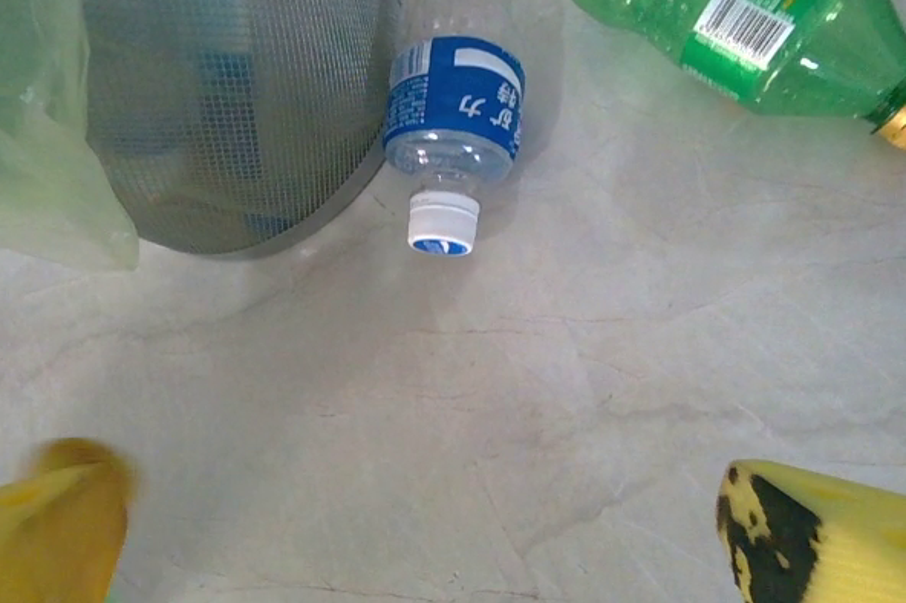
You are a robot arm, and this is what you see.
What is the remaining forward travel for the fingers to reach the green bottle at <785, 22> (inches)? 6.6
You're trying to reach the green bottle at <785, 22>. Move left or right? right
